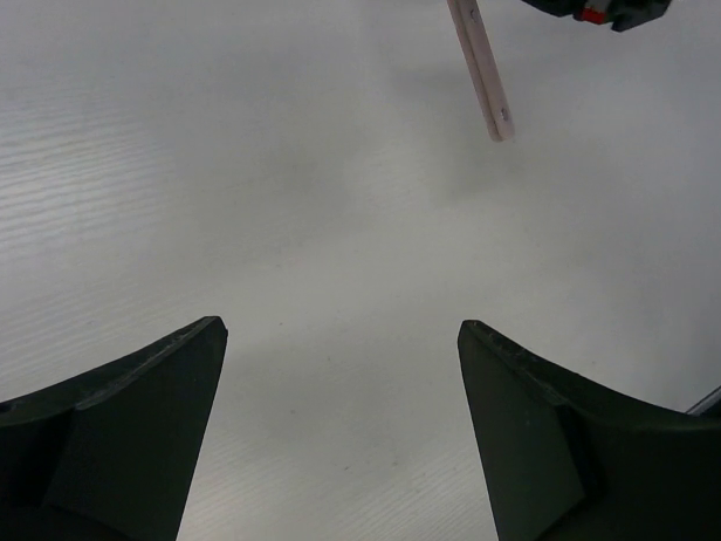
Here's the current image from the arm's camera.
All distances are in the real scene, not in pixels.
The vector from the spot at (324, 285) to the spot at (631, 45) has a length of 35 cm.
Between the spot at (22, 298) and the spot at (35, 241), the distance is 3 cm.
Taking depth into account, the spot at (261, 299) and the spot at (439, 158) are 16 cm apart.
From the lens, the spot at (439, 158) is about 32 cm away.
